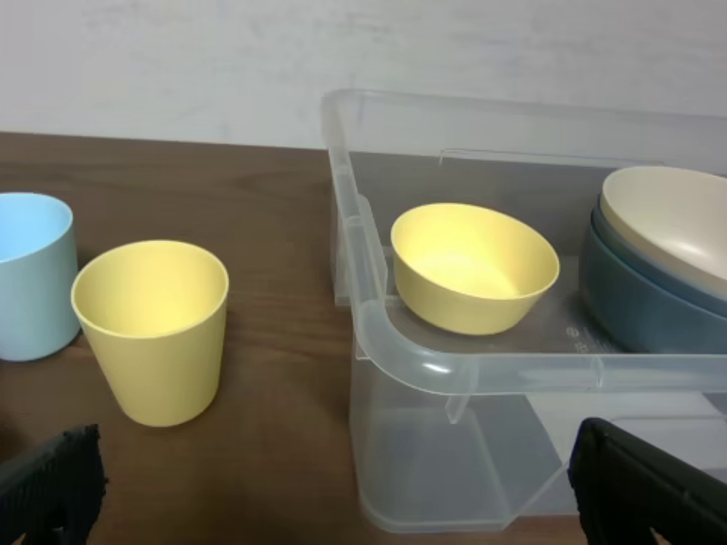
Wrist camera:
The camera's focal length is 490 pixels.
1. Between the spot at pixel (711, 314) and the spot at pixel (350, 491), what's closest to the camera? Tell me briefly.
the spot at pixel (350, 491)
2. Quick check: how far is the spot at pixel (350, 491) from the spot at pixel (424, 353)? Tell me briefly.
Around 13.6 centimetres.
3. I'd like to know which is nearer the camera: the spot at pixel (134, 229) or the spot at pixel (721, 56). Answer in a sentence.
It's the spot at pixel (134, 229).
4. Say which is more distant from the camera: the spot at pixel (430, 124) or the spot at pixel (424, 353). Tell me briefly.
The spot at pixel (430, 124), by depth.
5. Report the depth value at the spot at pixel (23, 513). Tell me briefly.
About 6.8 centimetres from the camera.
6. Give me the direct distance from the spot at pixel (721, 56) to the spot at pixel (23, 513). Tell me briefly.
Best guess: 74.7 centimetres.
7. In three-dimensional space, how far apart are the spot at pixel (430, 124) and the spot at pixel (711, 314)? Tell me briefly.
21.6 centimetres
